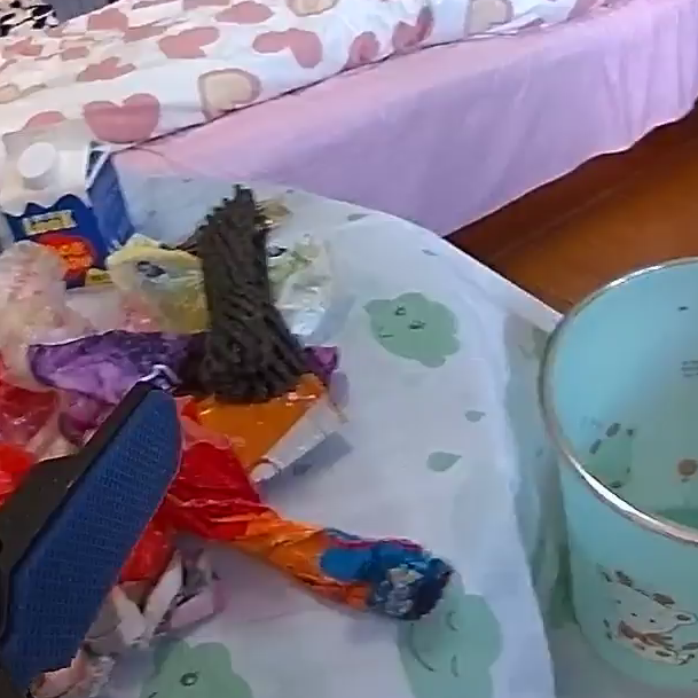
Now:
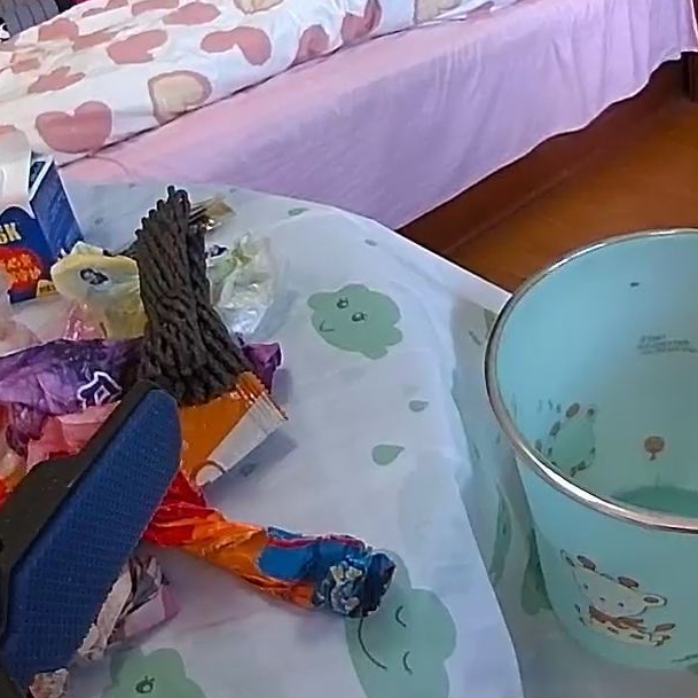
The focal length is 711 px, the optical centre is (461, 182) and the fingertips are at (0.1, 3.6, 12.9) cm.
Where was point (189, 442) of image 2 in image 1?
[247, 439]
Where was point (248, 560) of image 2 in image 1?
[305, 559]
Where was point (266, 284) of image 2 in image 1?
[325, 287]
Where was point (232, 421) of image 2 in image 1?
[290, 421]
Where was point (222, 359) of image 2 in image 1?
[286, 359]
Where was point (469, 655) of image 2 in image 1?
[512, 661]
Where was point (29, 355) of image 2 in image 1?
[87, 344]
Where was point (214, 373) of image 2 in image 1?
[277, 372]
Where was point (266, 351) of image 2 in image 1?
[325, 353]
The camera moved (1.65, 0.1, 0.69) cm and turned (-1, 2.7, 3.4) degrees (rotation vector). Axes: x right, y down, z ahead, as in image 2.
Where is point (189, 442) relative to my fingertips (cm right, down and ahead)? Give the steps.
In image 1: (247, 439)
Lens distortion: too large to triangulate
Depth by eye ≈ 27.1 cm
Right of the camera ≈ -11.5 cm
Down from the camera ≈ 11.1 cm
Offset = (right, down, depth) - fingertips = (-11.5, 11.1, 27.1) - (0.1, 3.6, 12.9) = (-11.6, 7.5, 14.2) cm
Between the fingers? no
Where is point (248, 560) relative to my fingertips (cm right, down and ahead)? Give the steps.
In image 1: (305, 559)
Lens distortion: too large to triangulate
Depth by eye ≈ 21.9 cm
Right of the camera ≈ -7.6 cm
Down from the camera ≈ 13.5 cm
Offset = (right, down, depth) - fingertips = (-7.6, 13.5, 21.9) - (0.1, 3.6, 12.9) = (-7.7, 9.9, 9.0) cm
Between the fingers? no
